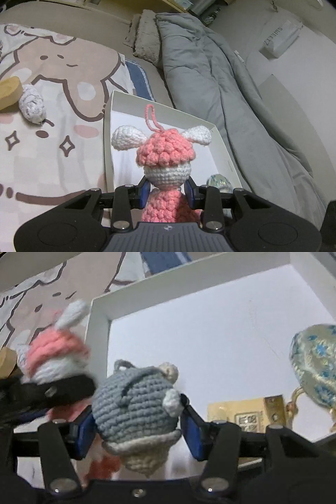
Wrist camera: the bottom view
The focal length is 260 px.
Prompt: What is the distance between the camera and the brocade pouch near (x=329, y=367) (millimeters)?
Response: 196 mm

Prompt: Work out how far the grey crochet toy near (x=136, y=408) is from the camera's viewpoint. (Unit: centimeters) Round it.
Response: 11 cm

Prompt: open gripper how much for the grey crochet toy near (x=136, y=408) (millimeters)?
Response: 39 mm

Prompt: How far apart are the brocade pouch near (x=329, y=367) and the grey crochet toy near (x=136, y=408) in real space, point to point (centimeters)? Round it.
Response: 20 cm

